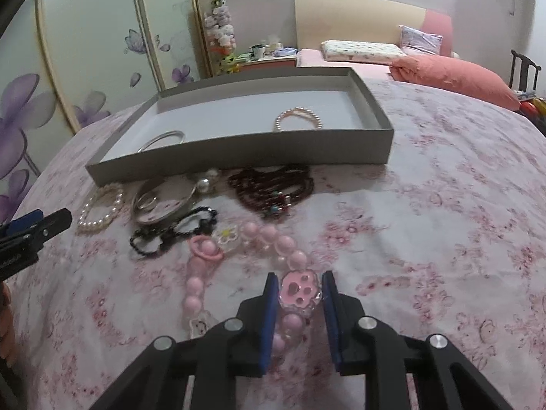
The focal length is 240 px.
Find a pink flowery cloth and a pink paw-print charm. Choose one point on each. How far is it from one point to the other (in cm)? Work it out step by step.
Pink flowery cloth: at (475, 239), depth ≈ 13.8 cm
Pink paw-print charm: at (300, 289), depth ≈ 12.3 cm
Gap across the image ≈ 13.0 cm
Depth gap = 13.8 - 12.3 = 1.5 cm
Total distance = √(gap across the image² + depth gap²) = √(13.0² + 1.5²) = 13.1 cm
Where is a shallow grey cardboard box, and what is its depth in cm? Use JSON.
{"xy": [313, 145], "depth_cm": 17.7}
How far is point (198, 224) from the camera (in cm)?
16.1
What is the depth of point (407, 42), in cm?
144.2
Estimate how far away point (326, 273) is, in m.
0.12
